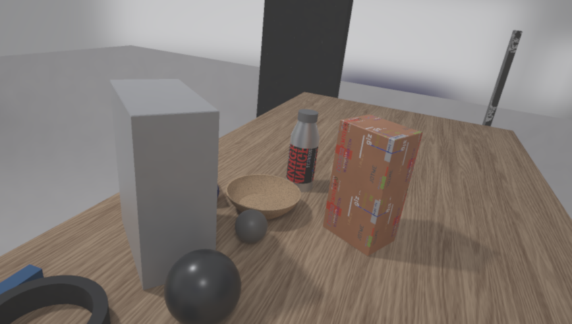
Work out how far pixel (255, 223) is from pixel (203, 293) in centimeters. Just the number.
14.1
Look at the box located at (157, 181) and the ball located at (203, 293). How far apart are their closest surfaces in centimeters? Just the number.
2.0
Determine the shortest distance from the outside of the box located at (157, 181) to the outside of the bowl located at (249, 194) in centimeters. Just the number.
5.3
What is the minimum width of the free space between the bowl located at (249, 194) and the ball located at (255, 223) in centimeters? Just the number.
0.6
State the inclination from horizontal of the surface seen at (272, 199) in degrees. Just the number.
1
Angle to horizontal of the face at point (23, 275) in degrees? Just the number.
0
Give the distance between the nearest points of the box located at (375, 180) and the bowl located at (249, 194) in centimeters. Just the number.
3.8
